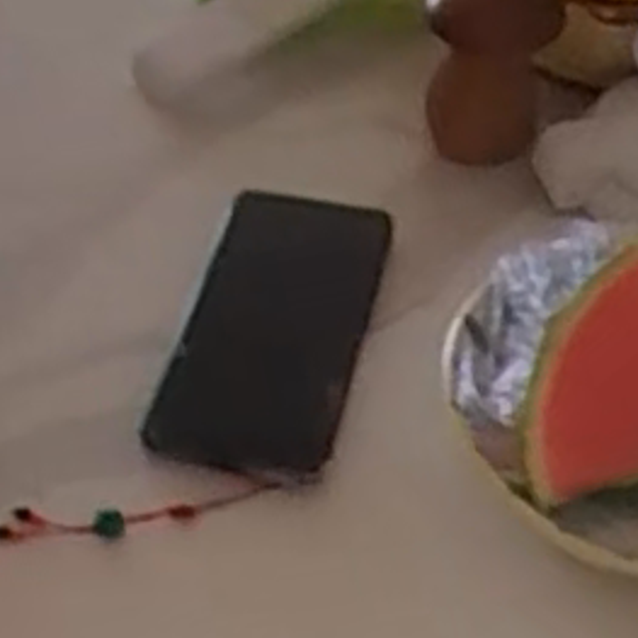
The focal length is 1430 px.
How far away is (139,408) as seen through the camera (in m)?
0.582

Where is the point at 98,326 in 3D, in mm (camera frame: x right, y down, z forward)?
(-95, 3, 609)

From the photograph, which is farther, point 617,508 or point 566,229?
point 566,229

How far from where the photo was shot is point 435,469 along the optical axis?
52.8 cm

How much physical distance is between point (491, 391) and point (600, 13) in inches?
8.08

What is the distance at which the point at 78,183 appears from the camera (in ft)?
2.309

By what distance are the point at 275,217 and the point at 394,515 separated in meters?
0.175

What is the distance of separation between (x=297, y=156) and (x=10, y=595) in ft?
0.859

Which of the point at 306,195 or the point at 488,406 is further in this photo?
the point at 306,195

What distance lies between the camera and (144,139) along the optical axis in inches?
28.27

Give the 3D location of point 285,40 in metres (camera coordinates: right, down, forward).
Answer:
(-0.018, -0.143, 0.743)

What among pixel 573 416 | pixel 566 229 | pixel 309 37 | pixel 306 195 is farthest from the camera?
pixel 309 37

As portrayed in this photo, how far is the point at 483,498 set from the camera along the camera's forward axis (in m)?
0.522

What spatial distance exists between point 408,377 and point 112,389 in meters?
0.125

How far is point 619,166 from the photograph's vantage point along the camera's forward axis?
65.8cm

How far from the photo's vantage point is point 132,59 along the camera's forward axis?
0.733 metres

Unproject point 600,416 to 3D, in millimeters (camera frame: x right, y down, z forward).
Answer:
(101, 35, 514)

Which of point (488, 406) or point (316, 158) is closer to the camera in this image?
point (488, 406)

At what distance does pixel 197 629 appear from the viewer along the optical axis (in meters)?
0.544

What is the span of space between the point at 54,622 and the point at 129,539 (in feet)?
0.153

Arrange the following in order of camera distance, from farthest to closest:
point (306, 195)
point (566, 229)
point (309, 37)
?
point (309, 37) > point (306, 195) > point (566, 229)

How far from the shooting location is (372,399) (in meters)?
0.555

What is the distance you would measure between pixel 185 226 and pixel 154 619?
0.189 metres
